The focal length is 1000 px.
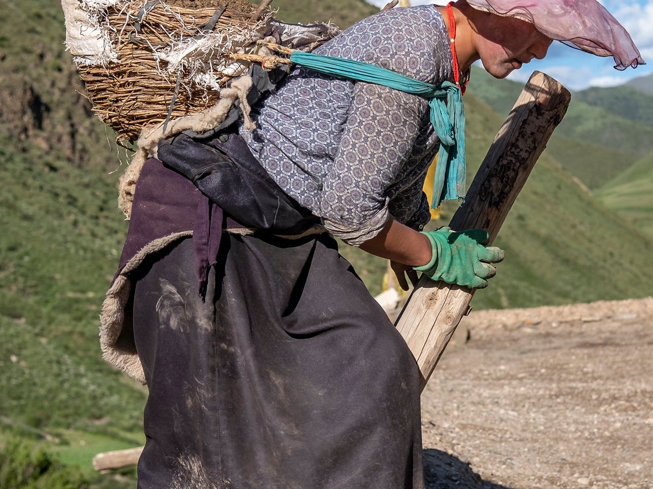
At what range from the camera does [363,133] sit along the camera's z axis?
98.0 inches

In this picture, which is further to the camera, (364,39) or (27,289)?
(27,289)

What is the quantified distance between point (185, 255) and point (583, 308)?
1100 cm

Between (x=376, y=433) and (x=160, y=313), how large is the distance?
66 centimetres

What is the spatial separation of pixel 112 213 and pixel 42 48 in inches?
230

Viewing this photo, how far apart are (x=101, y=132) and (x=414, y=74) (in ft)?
90.7

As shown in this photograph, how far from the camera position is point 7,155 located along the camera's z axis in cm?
2481

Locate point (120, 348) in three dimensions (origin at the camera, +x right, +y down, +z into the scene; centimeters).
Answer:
(-61, 31, 299)

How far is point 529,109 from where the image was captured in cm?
326

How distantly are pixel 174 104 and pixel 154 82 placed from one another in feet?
0.27

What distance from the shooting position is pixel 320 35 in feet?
9.21

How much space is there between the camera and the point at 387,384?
265 centimetres

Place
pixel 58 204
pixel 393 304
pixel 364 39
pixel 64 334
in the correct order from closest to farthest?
pixel 364 39
pixel 393 304
pixel 64 334
pixel 58 204

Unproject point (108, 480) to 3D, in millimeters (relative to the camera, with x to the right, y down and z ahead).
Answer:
(-3020, 3276, 14017)

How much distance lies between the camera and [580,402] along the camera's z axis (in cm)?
908

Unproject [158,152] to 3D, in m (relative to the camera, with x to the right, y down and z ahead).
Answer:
(-0.45, -0.25, 2.72)

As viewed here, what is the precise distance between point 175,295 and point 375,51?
32.8 inches

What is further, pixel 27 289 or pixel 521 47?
pixel 27 289

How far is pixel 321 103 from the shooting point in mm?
2592

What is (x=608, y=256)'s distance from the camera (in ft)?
140

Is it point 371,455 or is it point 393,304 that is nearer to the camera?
point 371,455

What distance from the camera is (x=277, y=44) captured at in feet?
8.87

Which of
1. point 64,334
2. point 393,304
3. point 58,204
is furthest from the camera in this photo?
point 58,204
